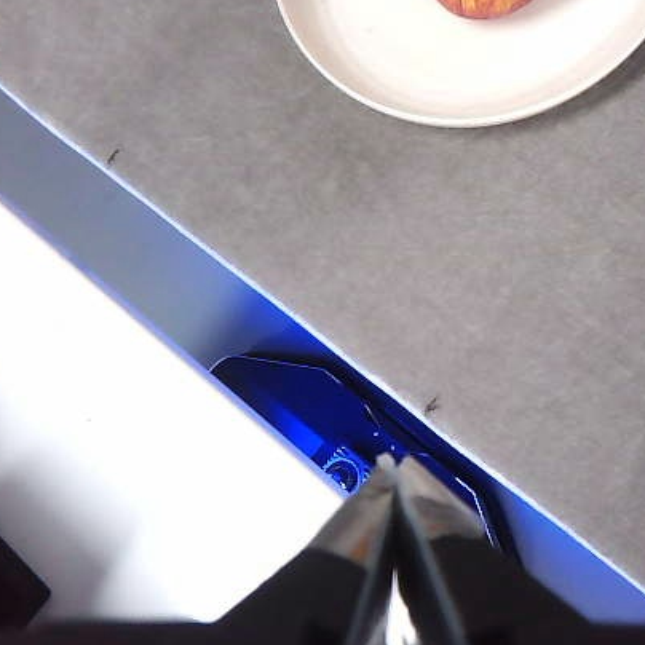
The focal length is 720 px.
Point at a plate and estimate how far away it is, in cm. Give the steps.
Pixel: (364, 21)
Endpoints: (299, 44), (637, 44)
Size in pixels = 637 - 299 = 338 px
Real size ≈ 16.1 cm
Depth = focal length × real size / size in pixels = 720 × 16.1 / 338 = 34.3 cm
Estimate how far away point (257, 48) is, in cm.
38.2
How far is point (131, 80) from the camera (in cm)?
39.1
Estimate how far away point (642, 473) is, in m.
0.32
